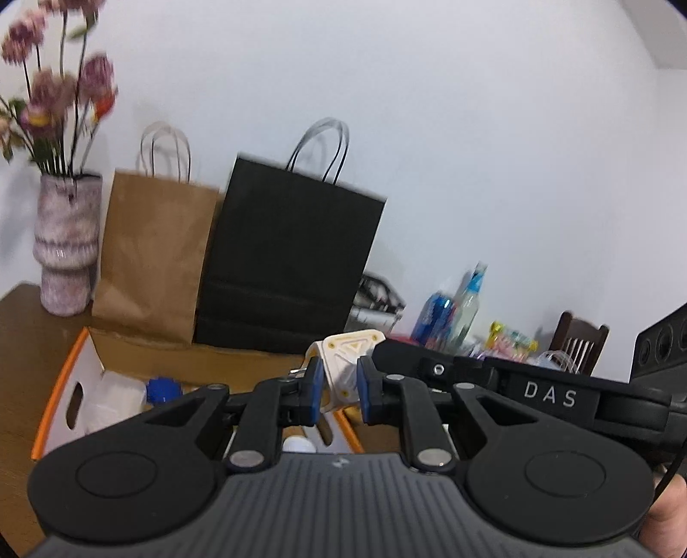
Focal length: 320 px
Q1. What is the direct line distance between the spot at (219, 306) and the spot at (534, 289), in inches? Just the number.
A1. 35.3

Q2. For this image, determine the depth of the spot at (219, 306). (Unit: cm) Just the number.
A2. 49.6

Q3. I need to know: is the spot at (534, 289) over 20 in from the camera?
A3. Yes

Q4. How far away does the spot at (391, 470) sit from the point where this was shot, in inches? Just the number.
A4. 2.2

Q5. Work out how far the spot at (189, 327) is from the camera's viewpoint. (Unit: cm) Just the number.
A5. 50.7

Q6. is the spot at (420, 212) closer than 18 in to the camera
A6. No

